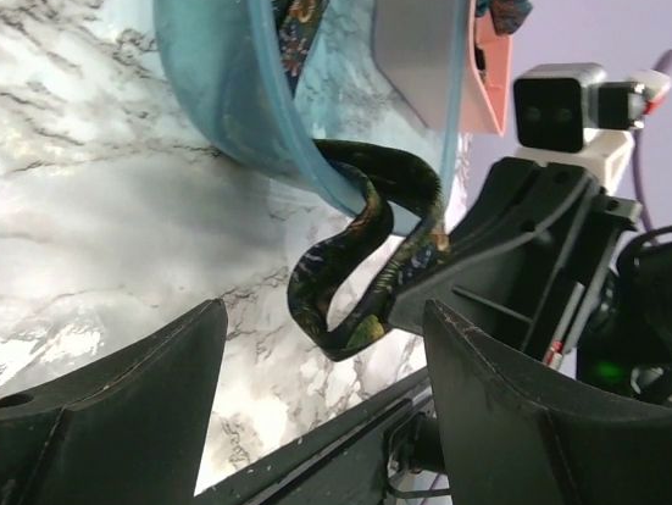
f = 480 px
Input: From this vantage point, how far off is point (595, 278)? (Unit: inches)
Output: about 8.9 inches
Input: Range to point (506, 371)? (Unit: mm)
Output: about 87 millimeters
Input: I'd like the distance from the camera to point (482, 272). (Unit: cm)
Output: about 21.3 centimeters
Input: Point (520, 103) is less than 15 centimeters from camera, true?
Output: no
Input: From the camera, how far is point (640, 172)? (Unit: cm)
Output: about 76.5 centimeters
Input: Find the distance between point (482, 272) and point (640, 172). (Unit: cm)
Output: about 71.4 centimeters
